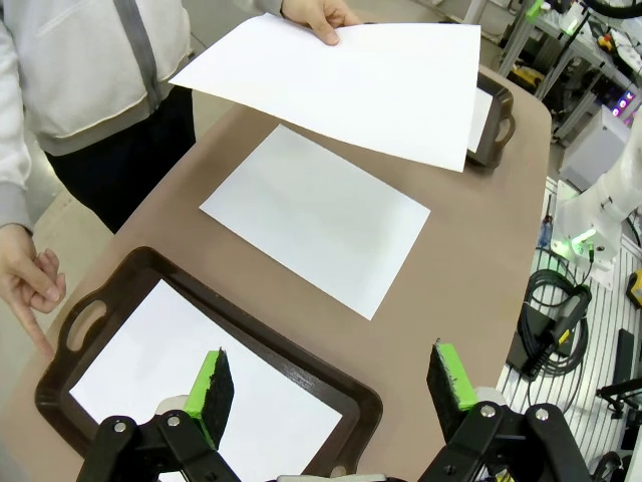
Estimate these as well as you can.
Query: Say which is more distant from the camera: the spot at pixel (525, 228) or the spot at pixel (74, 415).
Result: the spot at pixel (525, 228)
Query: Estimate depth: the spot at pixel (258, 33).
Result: roughly 42.0 centimetres
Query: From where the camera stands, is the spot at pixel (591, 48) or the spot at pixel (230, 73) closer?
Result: the spot at pixel (230, 73)
